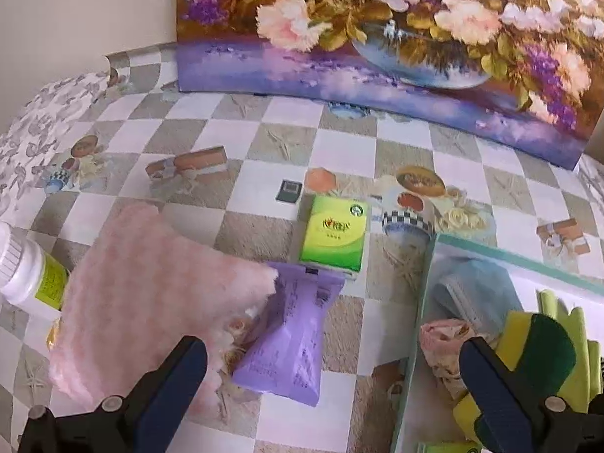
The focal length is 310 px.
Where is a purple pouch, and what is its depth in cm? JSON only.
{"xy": [281, 363], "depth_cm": 19.6}
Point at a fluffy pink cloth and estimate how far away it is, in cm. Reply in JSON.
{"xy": [148, 287], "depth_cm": 13.3}
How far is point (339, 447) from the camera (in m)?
0.191
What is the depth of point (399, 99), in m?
0.336
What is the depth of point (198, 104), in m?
0.336
